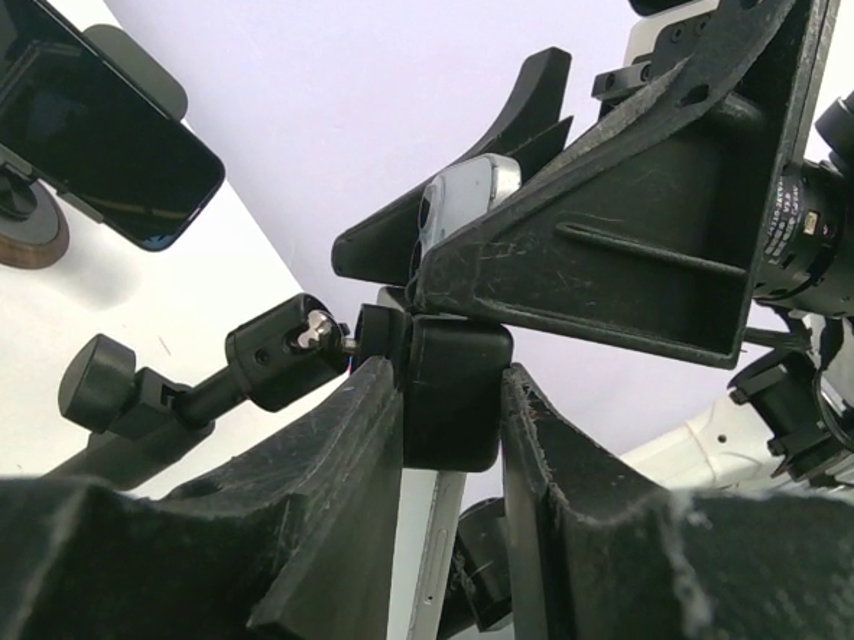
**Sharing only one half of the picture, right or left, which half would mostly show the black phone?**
left

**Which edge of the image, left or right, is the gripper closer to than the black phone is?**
right

